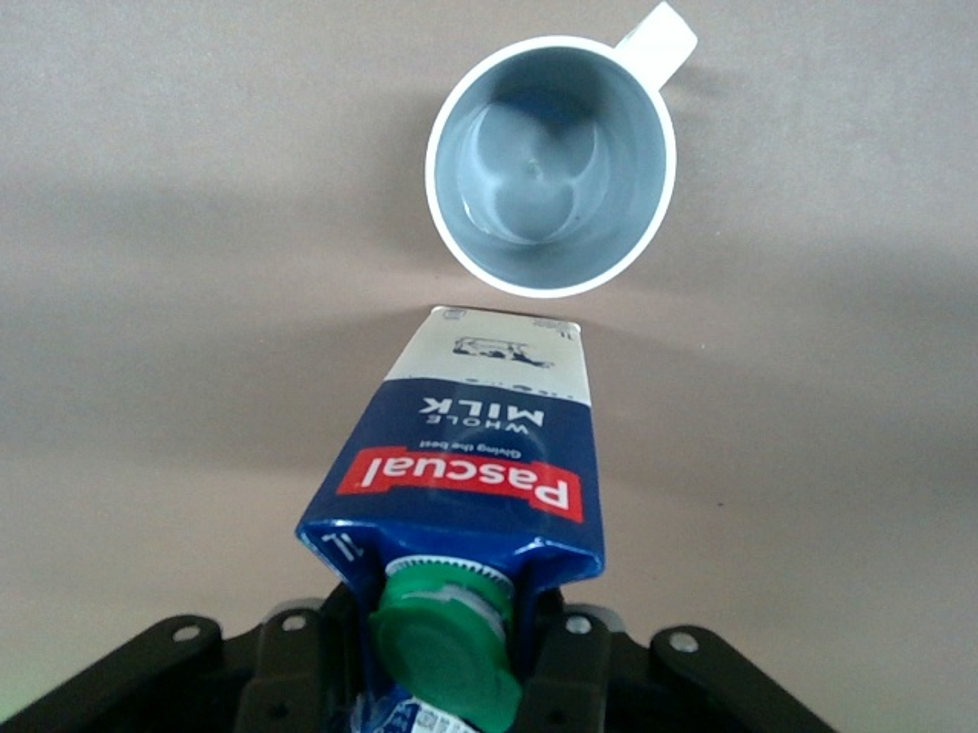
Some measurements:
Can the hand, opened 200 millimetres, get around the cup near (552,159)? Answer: Yep
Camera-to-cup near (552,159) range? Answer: About 282 millimetres from the camera.
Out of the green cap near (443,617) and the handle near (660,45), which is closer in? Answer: The green cap.
